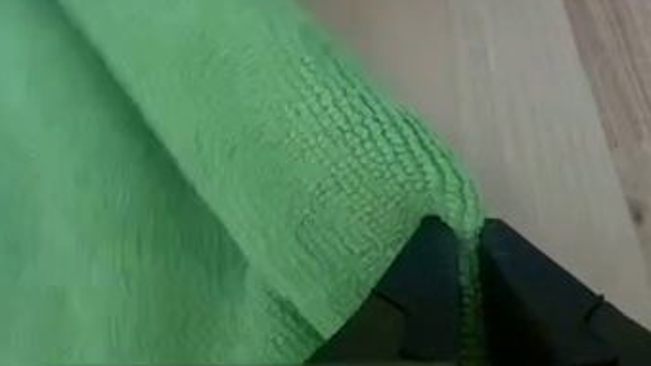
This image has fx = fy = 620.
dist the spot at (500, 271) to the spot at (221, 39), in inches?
3 inches
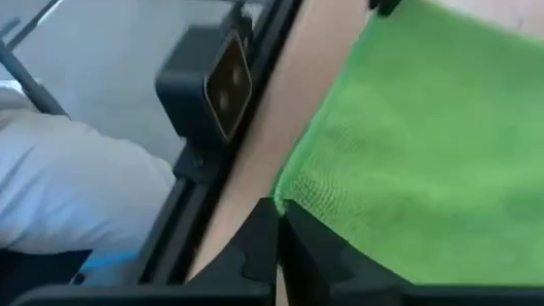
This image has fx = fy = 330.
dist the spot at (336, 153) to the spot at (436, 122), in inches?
2 inches
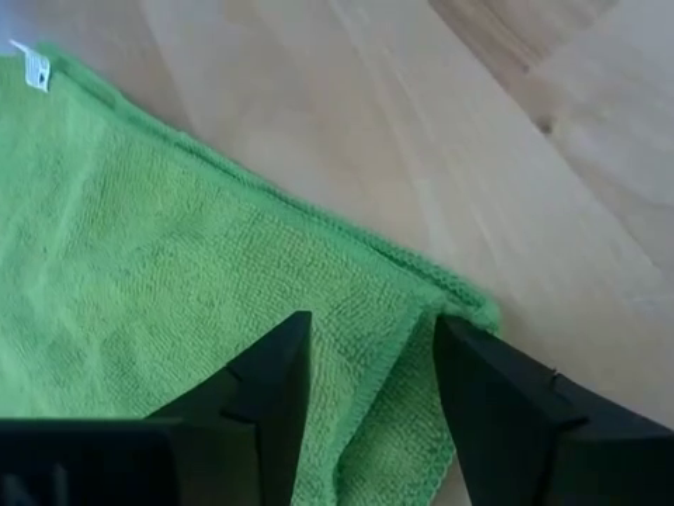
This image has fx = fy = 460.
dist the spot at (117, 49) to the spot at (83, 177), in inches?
3 inches
